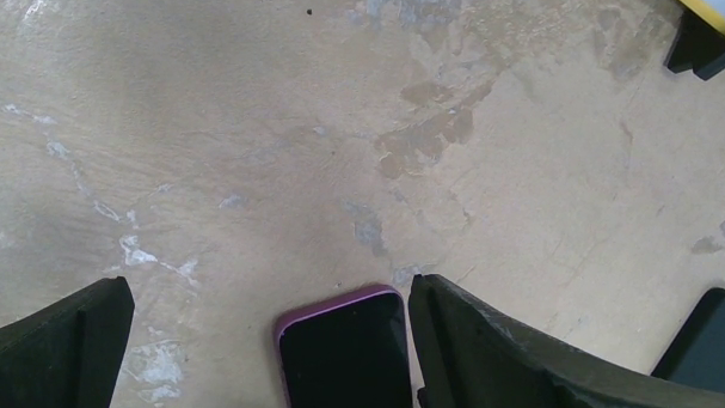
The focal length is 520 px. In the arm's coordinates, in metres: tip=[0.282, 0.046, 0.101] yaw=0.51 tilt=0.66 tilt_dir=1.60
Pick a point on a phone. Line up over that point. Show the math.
Phone: pixel (342, 335)
Going straight down, the gripper lands at: (213, 205)
Gap right in the picture ≈ 0.062 m
Gap up in the picture ≈ -0.074 m
Picture right, in the arm's axes = (cos(yaw), sin(yaw)) = (cos(0.51), sin(0.51)) = (0.873, 0.488)
Picture up, in the arm's axes = (-sin(yaw), cos(yaw)) = (-0.488, 0.873)
Move = gap right * picture right + gap up * picture up = 0.062 * (0.873, 0.488) + (-0.074) * (-0.488, 0.873) = (0.090, -0.034) m
Goal = tip + move = (0.282, 0.046) + (0.090, -0.034) = (0.372, 0.012) m
Length of the move = sqrt(0.090^2 + (-0.034)^2) = 0.096 m
Lined up before moving (within 0.02 m)? 0.096 >= 0.02, so no
